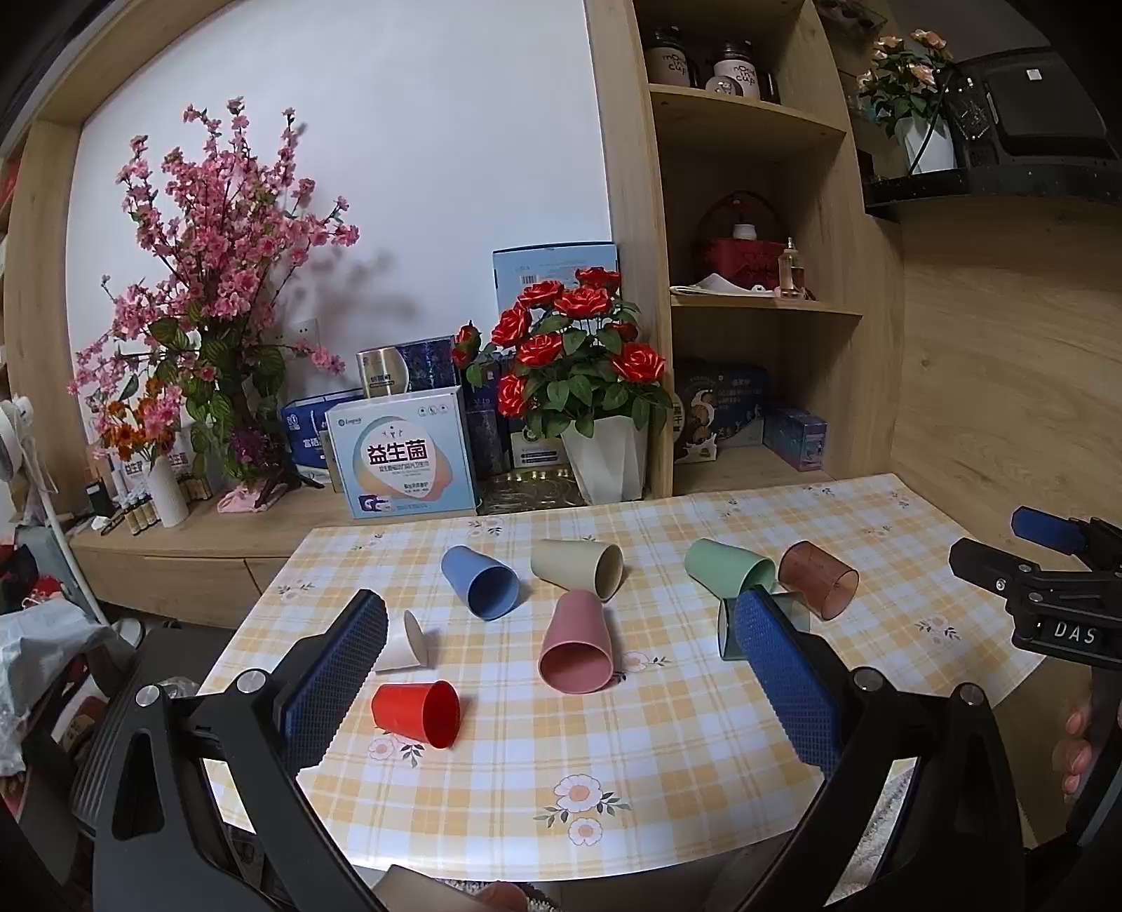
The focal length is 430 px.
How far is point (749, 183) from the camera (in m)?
0.813
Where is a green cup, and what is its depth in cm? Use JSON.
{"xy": [726, 571], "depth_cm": 46.5}
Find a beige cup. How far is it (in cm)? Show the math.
Pixel: (570, 565)
Edges: (531, 561), (622, 574)
Size in pixels = √((622 − 531)² + (574 − 561)²) = 92 px
Real size ≈ 11.9 cm
Depth = focal length × real size / size in pixels = 430 × 11.9 / 92 = 55.6 cm
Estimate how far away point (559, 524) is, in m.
0.713
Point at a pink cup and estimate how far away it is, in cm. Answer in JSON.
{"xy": [574, 663], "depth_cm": 41.2}
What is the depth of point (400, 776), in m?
0.295
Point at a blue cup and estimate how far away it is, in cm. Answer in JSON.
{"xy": [496, 590], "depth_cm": 52.9}
